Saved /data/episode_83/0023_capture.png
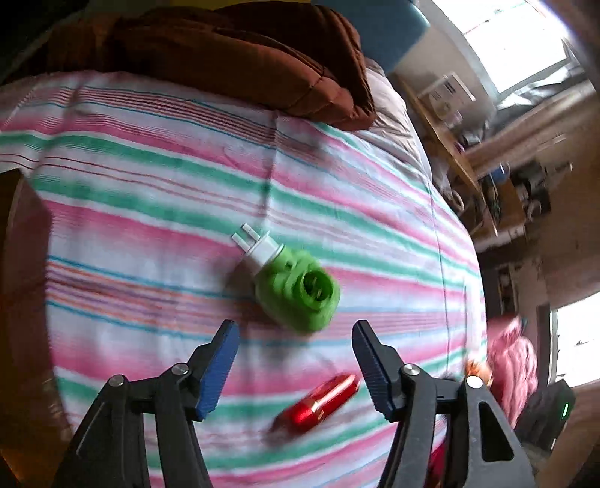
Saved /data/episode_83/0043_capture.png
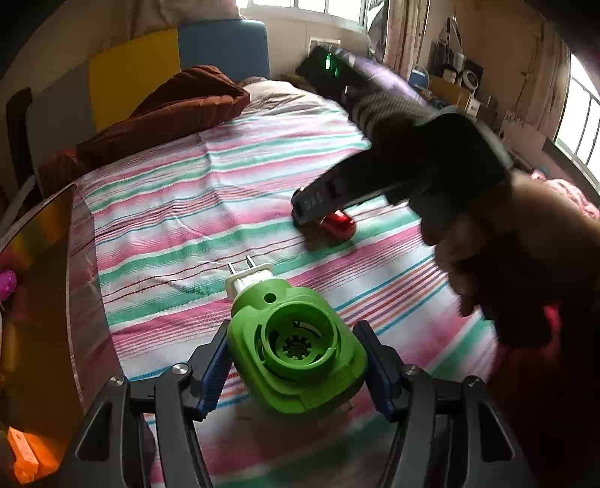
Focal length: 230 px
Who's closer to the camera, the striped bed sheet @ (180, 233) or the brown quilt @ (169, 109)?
The striped bed sheet
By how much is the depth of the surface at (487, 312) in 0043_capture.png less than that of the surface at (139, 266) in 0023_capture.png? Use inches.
1.2 in
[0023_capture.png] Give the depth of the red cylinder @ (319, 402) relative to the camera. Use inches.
5.9 in
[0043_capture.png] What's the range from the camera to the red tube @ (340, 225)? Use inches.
7.7 in
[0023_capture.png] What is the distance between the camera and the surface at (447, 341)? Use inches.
11.7 in
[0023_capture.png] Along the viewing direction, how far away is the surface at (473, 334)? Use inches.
14.6 in
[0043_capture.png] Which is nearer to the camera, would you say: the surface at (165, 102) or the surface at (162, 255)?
The surface at (162, 255)
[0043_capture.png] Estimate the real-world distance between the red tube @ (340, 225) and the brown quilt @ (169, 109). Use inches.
14.7 in
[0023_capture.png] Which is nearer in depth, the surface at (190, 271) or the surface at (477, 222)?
The surface at (190, 271)
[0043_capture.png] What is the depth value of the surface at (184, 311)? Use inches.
5.8 in
